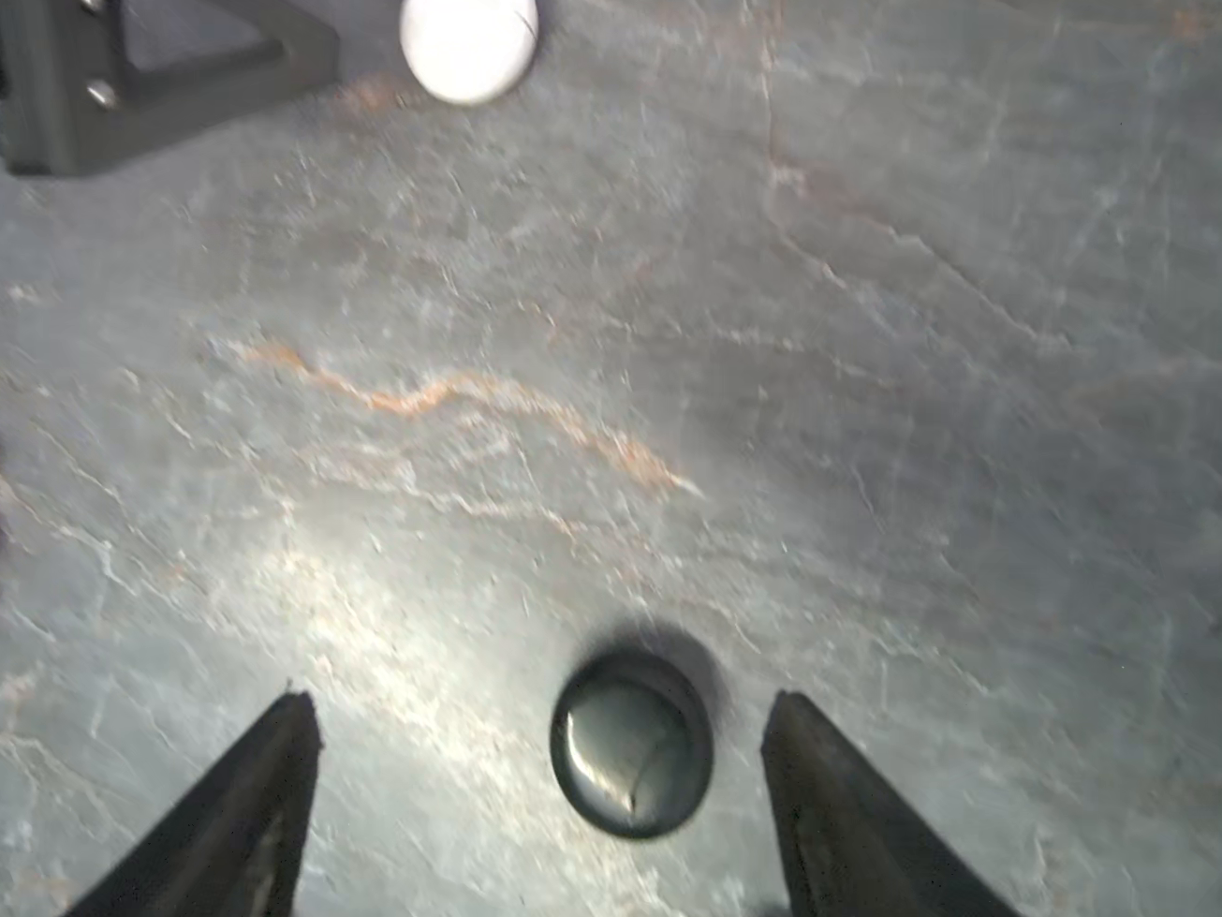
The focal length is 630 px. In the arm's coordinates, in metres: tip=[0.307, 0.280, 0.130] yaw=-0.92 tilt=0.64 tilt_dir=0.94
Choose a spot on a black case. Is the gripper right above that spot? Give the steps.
Black case: at (633, 744)
Going straight down, the gripper lands at: (605, 584)
Gap right in the image ≈ 0.009 m
Gap up in the image ≈ -0.039 m
Image right, in the arm's axes = (cos(yaw), sin(yaw)) = (cos(-0.92), sin(-0.92)) = (0.606, -0.796)
Image up, in the arm's axes = (-sin(yaw), cos(yaw)) = (0.796, 0.606)
Move = gap right × image right + gap up × image up = 0.009 × (0.606, -0.796) + (-0.039) × (0.796, 0.606) = (-0.026, -0.031) m
New position = tip + move = (0.307, 0.280) + (-0.026, -0.031) = (0.281, 0.249) m
Length of the move = √((-0.026)² + (-0.031)²) = 0.040 m
Lined up (within 0.02 m)? 0.040 ≥ 0.02, so no
